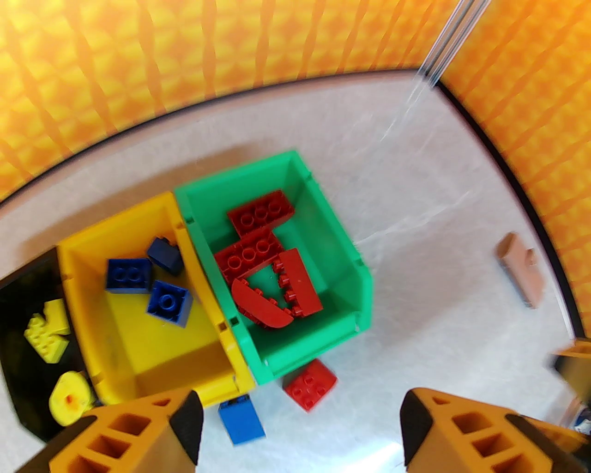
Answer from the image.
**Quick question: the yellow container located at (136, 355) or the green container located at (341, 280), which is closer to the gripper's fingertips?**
the green container

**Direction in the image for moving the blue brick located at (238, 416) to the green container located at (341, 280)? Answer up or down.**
up

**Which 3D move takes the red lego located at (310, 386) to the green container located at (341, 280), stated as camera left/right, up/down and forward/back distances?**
right by 0.028 metres, up by 0.100 metres, forward by 0.016 metres

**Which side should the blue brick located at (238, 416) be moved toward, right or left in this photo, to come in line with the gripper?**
right

